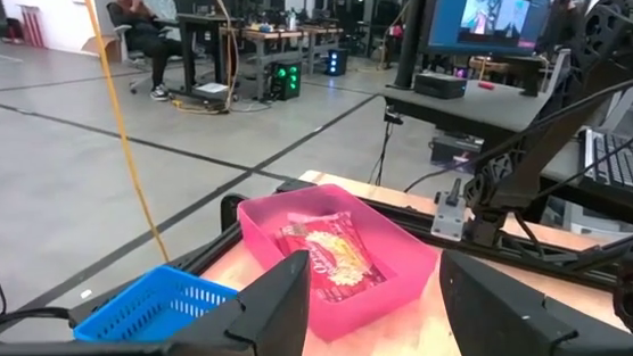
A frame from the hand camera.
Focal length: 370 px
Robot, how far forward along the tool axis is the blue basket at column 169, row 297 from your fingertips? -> 26.5 cm
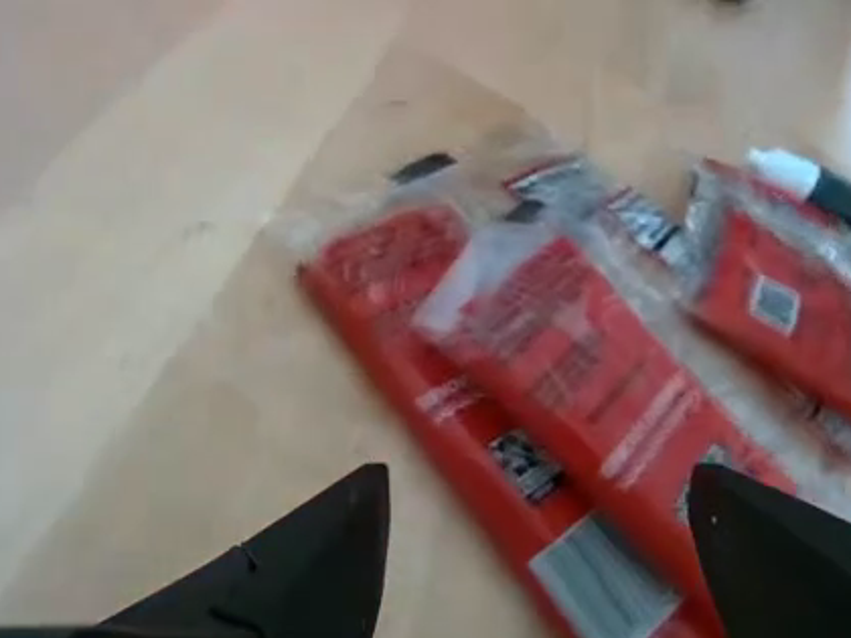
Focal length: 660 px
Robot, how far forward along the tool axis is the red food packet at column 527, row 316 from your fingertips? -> 4.9 cm
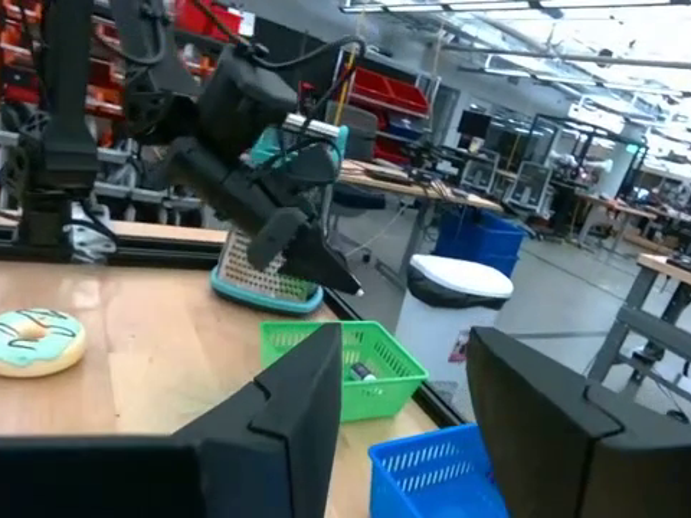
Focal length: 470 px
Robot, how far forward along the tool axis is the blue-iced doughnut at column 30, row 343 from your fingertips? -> 24.7 cm
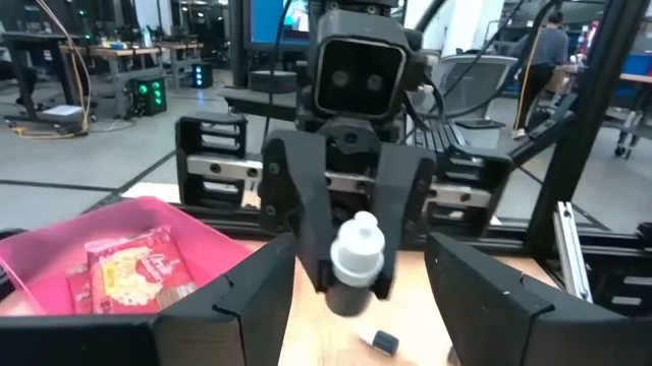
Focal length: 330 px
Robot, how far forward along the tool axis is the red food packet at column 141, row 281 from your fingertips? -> 22.1 cm
